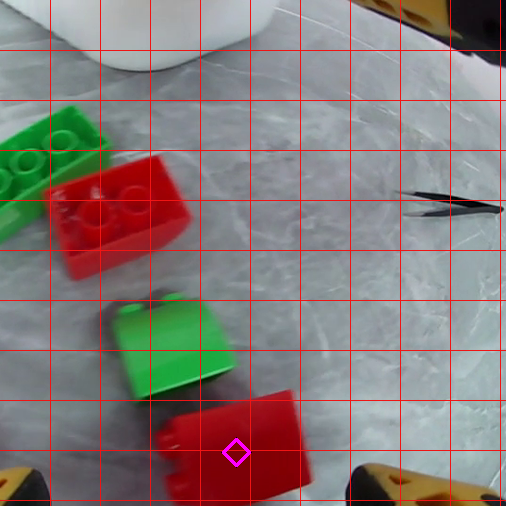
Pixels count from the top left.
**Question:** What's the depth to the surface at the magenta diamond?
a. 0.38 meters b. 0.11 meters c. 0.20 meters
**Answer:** b

